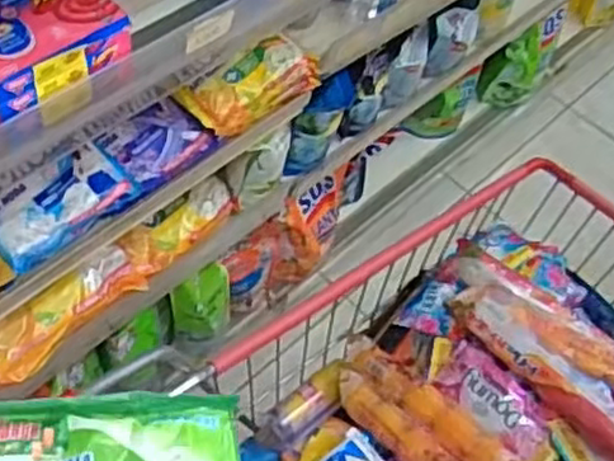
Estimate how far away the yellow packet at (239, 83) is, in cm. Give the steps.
Opposite edges: (195, 118), (307, 53)
Physical size: about 15.7 cm
Size in the image = sqrt((307 - 195)^2 + (118 - 53)^2) = 129 px
Focal length: about 840 px
Distance from the camera = focal length * physical size / size in the image = 840 * 15.7 / 129 = 102.2 cm
